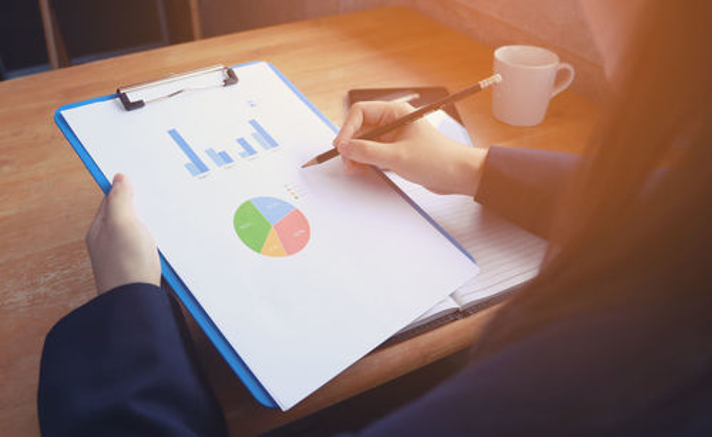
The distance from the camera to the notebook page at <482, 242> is 66.1 centimeters.
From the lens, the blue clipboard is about 58.1 centimeters away.
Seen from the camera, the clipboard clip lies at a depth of 77.1 centimeters.
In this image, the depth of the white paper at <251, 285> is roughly 58.0 centimeters.
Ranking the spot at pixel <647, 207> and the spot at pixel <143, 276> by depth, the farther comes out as the spot at pixel <143, 276>.
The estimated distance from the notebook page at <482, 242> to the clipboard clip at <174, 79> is 36.2 centimeters.
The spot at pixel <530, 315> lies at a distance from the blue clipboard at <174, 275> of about 28.4 centimeters.
